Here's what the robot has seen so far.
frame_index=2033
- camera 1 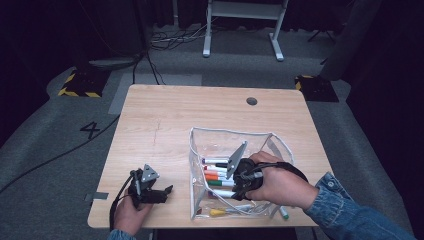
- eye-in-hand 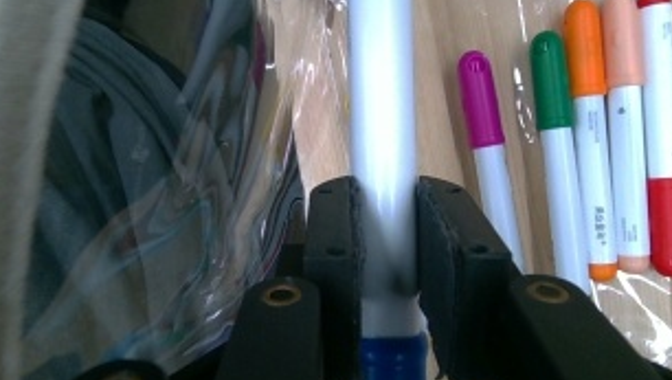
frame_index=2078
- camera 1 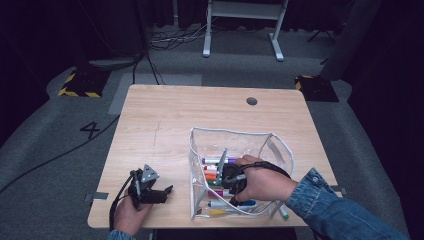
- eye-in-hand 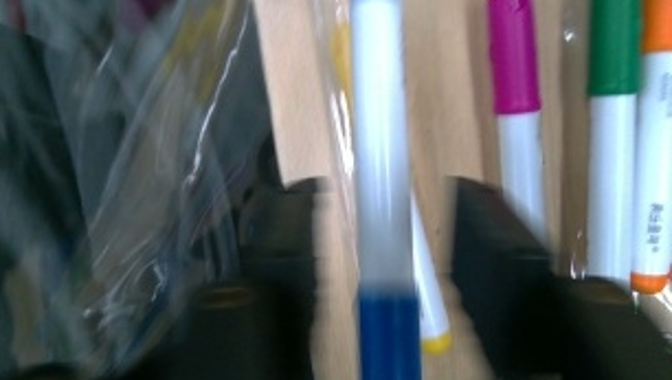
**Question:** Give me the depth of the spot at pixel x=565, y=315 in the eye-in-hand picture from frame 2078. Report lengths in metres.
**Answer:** Approximately 0.067m

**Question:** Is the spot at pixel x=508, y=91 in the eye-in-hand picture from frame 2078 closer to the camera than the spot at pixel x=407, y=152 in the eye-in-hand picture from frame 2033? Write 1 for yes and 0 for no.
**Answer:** 0

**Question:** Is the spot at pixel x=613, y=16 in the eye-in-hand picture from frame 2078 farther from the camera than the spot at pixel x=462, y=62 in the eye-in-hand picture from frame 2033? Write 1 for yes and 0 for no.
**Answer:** 0

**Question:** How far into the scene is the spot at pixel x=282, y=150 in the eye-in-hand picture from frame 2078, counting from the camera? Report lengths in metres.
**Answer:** Approximately 0.202m

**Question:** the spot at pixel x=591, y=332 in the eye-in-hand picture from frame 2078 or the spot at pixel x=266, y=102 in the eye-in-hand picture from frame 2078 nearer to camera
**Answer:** The spot at pixel x=591, y=332 in the eye-in-hand picture from frame 2078

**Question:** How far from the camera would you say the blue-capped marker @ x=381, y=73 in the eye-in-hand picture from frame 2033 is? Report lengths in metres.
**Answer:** Approximately 0.116m

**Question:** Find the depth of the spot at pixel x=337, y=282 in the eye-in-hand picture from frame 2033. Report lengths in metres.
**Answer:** Approximately 0.078m

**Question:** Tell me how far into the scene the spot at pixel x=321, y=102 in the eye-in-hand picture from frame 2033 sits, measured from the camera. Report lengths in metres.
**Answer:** Approximately 0.251m

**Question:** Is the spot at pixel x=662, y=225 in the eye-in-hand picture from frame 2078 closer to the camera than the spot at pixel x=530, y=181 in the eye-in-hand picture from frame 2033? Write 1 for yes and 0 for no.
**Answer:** 1

